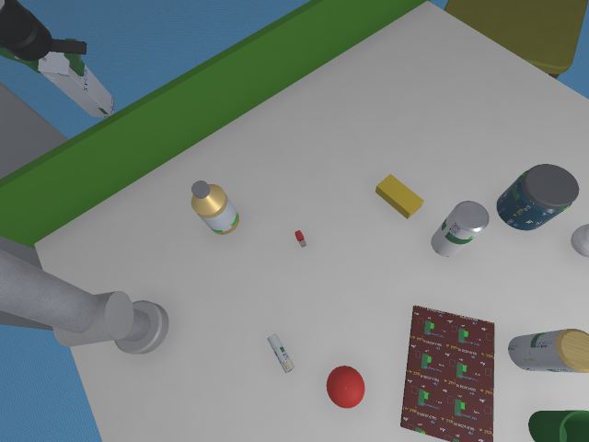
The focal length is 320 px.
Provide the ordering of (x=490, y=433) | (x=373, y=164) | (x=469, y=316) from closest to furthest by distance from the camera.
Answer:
(x=490, y=433), (x=469, y=316), (x=373, y=164)

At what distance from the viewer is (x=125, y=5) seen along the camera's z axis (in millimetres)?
2199

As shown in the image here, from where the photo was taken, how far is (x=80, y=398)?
1.205 metres

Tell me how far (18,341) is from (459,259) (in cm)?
166.8

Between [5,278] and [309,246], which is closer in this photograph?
[5,278]

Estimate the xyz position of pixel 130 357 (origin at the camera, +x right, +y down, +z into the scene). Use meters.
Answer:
(-0.306, 0.255, 0.599)

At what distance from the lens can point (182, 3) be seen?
7.000 feet

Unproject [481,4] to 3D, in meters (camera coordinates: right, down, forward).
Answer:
(0.675, -0.781, 1.157)

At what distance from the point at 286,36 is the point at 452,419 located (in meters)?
0.792

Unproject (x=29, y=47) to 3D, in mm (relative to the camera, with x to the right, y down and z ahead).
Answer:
(-337, -221, 409)

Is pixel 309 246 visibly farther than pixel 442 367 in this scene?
Yes

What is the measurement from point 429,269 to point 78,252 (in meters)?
0.732

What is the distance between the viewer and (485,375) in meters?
0.514

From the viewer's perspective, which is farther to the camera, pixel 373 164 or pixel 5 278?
pixel 373 164

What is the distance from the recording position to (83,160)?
25.39 inches

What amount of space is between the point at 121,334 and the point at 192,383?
16.8cm

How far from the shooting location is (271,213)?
68.8cm

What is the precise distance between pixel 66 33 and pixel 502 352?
2868 millimetres

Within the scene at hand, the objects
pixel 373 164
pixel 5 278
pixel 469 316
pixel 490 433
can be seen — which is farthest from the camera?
pixel 373 164

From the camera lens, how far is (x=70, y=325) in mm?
425

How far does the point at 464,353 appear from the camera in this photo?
530 mm

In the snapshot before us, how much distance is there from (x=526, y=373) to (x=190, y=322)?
0.583 meters

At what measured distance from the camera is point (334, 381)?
1.638 ft
